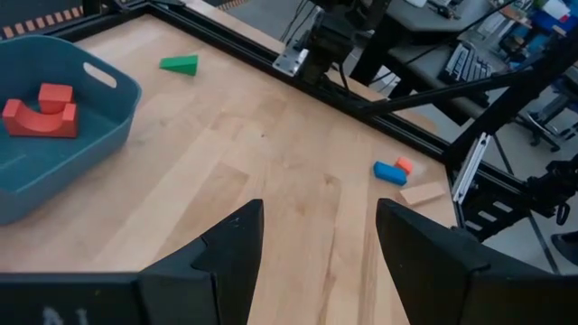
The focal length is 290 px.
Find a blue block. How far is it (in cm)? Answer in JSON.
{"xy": [392, 174], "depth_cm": 53.0}
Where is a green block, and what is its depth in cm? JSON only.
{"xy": [181, 64], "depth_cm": 50.7}
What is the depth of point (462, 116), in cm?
78.6
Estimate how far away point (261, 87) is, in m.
0.58
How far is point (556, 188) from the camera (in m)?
0.63
